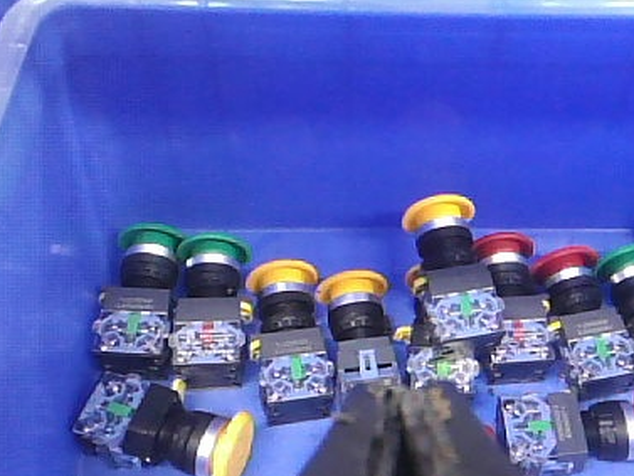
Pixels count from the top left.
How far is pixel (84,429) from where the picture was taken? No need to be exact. The depth is 0.39 metres.
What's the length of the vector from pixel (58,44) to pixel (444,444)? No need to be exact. That's roughly 0.33 metres.
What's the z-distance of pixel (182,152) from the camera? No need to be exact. Approximately 0.43 metres.
